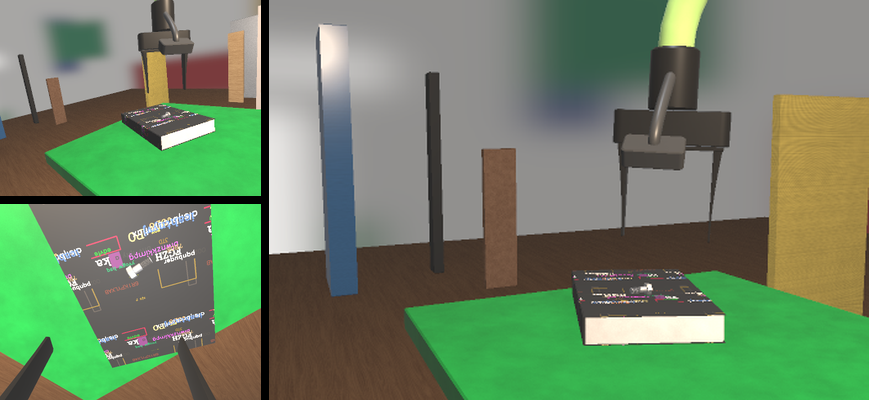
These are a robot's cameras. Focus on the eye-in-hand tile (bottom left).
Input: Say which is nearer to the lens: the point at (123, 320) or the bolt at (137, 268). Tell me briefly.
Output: The bolt at (137, 268) is closer to the camera.
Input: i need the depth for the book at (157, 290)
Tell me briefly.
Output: 18 centimetres or so.
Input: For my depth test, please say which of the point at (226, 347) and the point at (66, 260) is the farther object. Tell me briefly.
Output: The point at (226, 347), it's more distant.
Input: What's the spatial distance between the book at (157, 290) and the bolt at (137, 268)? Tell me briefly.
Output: Around 4 centimetres.
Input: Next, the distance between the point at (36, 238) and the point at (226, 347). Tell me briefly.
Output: 140 centimetres or so.
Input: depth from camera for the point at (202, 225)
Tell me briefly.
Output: 15 centimetres.
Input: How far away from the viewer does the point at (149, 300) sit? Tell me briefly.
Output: The camera is 19 centimetres from the point at (149, 300).
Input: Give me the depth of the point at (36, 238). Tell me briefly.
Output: It's roughly 18 centimetres from the lens.
